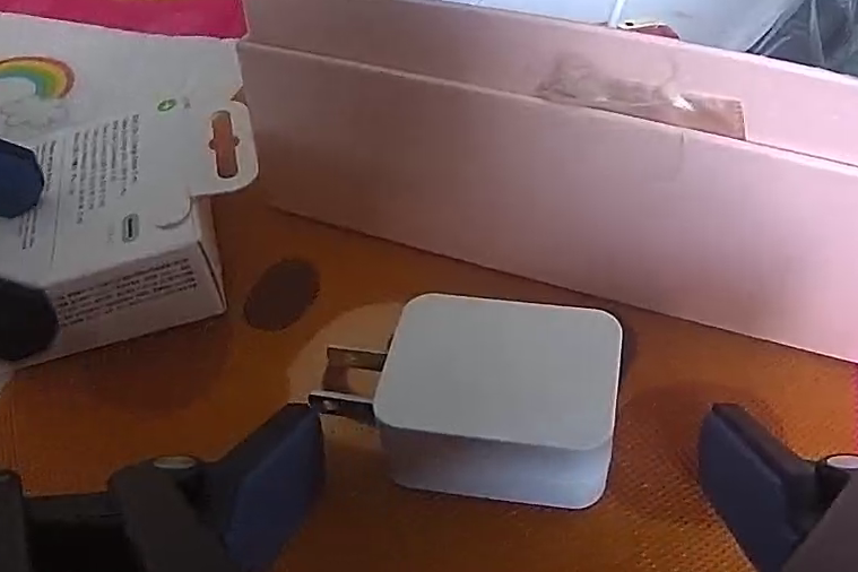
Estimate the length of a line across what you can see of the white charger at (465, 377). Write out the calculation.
Real span ≈ 3.8 cm
Edge pixels: (454, 495), (474, 298)
Span in pixels = √((474 - 454)² + (495 - 298)²) = 198 px
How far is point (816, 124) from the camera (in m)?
0.147
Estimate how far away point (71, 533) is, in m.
0.075
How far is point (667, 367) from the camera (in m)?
0.179
